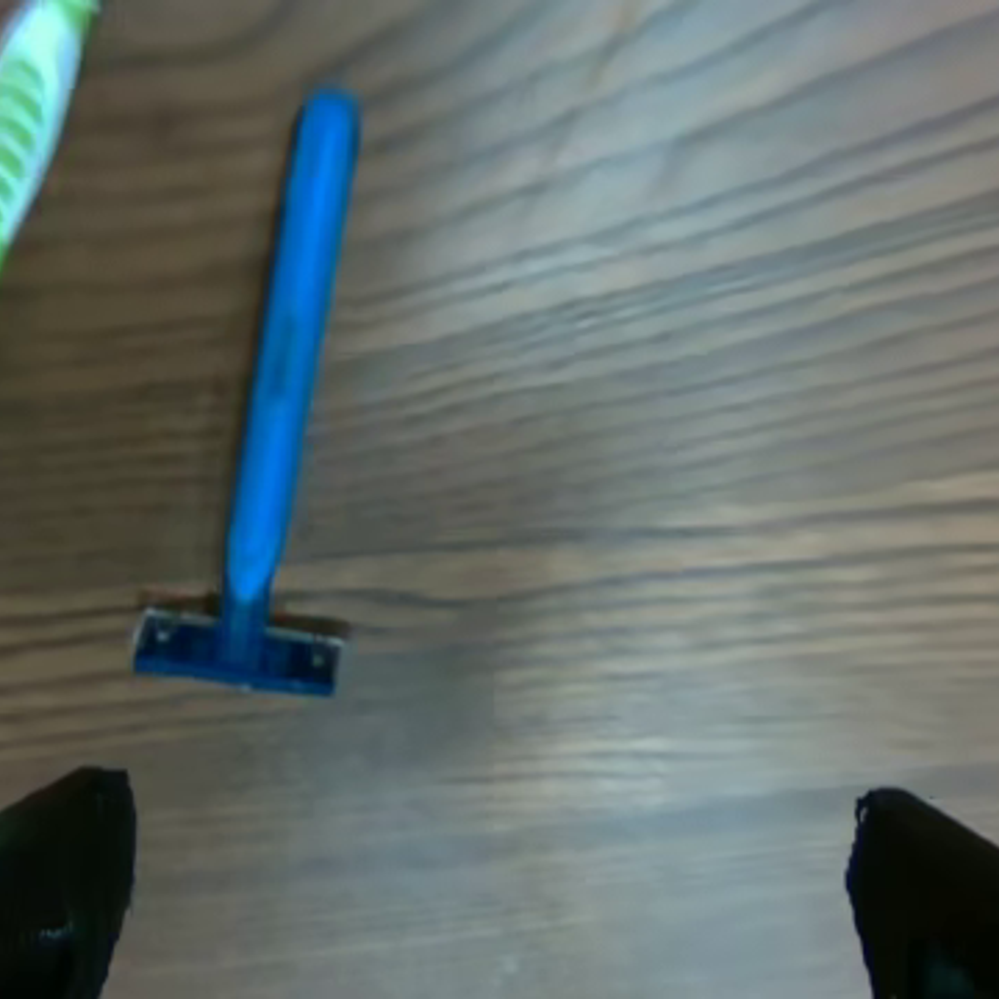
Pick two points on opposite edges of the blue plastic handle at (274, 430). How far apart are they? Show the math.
Actual span ≈ 10.2 cm
Endpoints: (240, 627), (335, 92)
Span in pixels = √((335 − 240)² + (627 − 92)²) = 543 px
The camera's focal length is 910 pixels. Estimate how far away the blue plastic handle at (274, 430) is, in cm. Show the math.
Distance = focal length × actual span ÷ span in pixels = 910 × 10.2 ÷ 543 = 17.1 cm
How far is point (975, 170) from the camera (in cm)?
17.7
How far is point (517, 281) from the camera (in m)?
0.176
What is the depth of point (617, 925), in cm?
22.3
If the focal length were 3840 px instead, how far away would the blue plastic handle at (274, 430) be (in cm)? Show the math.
Distance = focal length × actual span ÷ span in pixels = 3840 × 10.2 ÷ 543 = 72.1 cm
